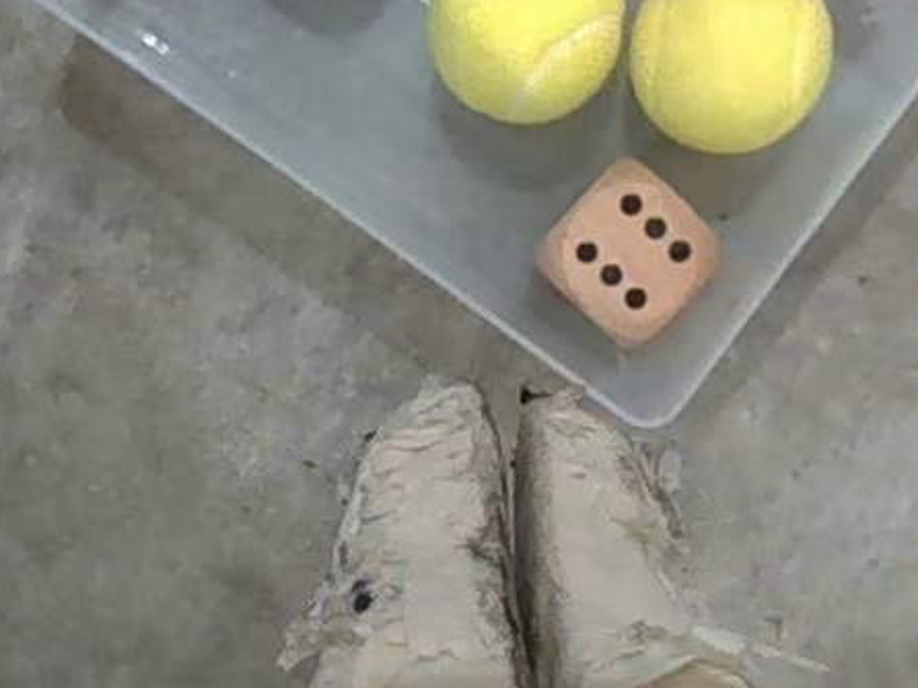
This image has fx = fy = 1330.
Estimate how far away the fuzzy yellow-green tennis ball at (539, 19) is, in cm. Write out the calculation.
Real size ≈ 6.2 cm
Opposite edges: (431, 19), (622, 19)
Size in the image = 622 - 431 = 191 px
Distance = focal length · real size / size in the image = 1330 · 6.2 / 191 = 43.2 cm
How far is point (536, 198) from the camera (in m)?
0.490
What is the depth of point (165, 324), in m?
0.507
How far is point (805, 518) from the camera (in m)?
0.505
